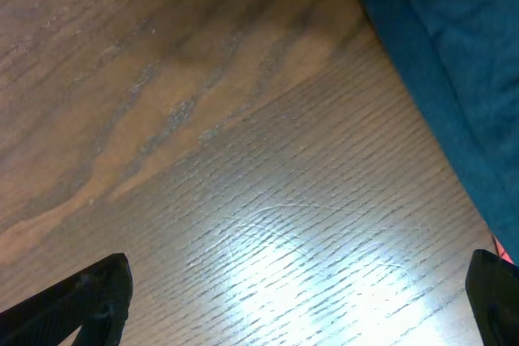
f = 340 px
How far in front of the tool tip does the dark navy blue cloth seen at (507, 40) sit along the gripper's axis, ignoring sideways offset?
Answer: 9.7cm from the fingertips.
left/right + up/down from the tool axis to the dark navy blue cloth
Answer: Adjust 10.0cm to the right and 5.4cm up.
